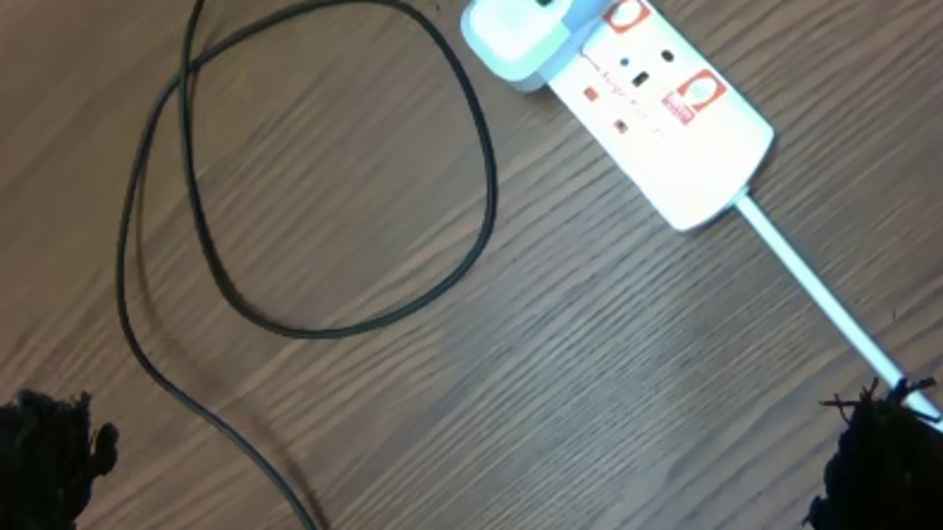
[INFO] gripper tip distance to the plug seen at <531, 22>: 11.3 in
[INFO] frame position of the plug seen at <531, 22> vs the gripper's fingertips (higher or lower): higher
